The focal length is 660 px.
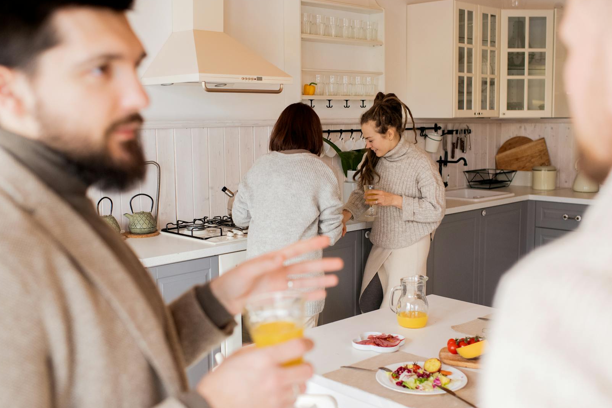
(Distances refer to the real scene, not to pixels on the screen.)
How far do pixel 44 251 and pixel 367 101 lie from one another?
3.86 m

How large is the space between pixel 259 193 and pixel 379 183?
784 mm

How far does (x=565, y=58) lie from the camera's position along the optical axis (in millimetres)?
4928

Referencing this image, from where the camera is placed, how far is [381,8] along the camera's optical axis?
14.1ft

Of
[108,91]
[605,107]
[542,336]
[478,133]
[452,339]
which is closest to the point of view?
[542,336]

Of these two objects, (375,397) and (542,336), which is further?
(375,397)

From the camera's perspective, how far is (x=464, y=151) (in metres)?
5.26

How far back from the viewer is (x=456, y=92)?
4.59m

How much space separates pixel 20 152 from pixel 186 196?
9.17ft

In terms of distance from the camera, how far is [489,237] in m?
4.61

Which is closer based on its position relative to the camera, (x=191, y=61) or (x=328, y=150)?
(x=191, y=61)

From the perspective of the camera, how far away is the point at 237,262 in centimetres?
308

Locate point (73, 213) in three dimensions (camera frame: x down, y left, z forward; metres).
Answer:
(0.01, 0.27, 0.77)

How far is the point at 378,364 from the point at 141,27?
2237 mm

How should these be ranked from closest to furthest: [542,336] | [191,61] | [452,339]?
[542,336]
[452,339]
[191,61]

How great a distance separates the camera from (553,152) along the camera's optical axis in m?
5.48

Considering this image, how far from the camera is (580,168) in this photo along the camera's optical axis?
722 millimetres

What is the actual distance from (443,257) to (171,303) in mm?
3357

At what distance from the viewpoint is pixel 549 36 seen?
16.1 ft

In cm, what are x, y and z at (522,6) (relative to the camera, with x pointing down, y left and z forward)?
(-162, -178, 537)

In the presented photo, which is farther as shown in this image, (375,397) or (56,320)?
(375,397)

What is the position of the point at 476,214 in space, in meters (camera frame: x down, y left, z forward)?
(0.07, -1.16, 4.45)

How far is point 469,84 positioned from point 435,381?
3468 millimetres
